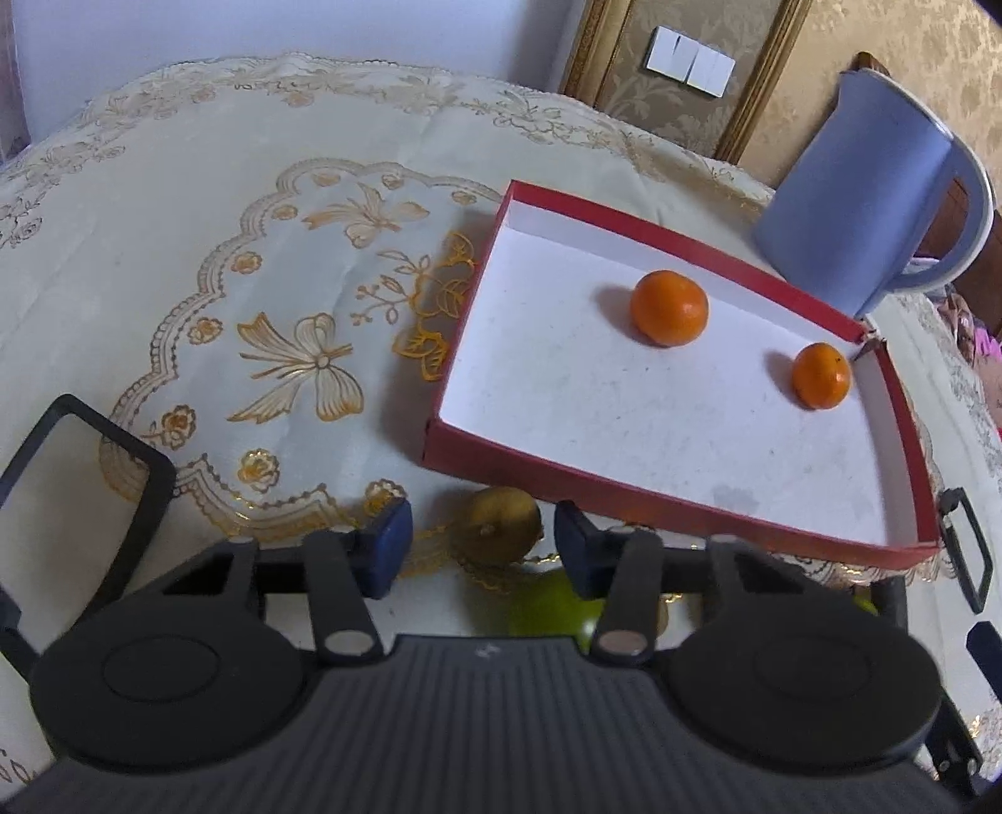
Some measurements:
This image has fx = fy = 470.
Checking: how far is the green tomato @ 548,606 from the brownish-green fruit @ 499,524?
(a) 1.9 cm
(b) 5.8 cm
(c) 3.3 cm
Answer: (c)
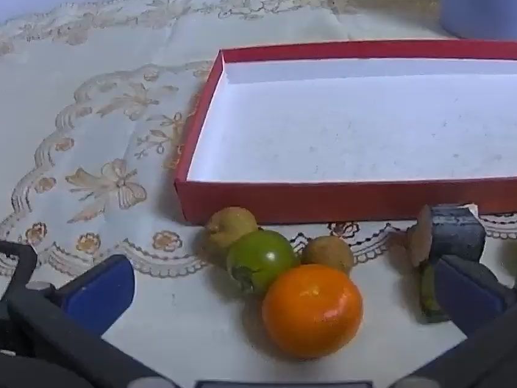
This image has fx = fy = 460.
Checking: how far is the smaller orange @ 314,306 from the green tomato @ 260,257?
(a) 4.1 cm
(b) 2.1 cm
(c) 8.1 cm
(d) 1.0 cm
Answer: (a)
